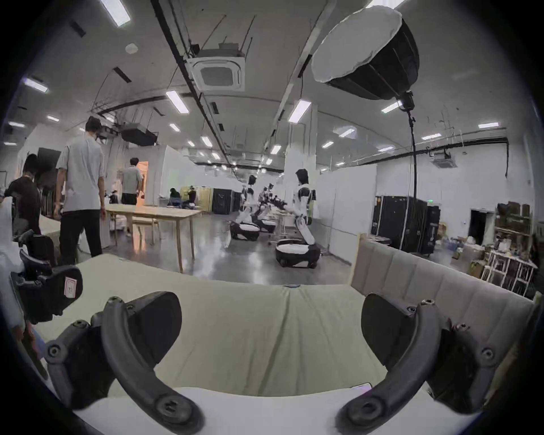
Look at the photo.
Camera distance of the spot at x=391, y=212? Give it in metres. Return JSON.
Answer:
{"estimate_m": 3.35}
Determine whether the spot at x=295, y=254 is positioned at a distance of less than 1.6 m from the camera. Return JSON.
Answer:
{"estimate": false}
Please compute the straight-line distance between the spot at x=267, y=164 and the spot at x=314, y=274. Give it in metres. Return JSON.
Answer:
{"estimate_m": 7.35}
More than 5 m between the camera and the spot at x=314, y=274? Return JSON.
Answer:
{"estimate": false}
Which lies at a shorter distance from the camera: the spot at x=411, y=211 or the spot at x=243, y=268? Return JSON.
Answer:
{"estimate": "spot at x=243, y=268"}
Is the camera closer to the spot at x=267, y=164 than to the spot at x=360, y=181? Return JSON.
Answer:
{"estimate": false}
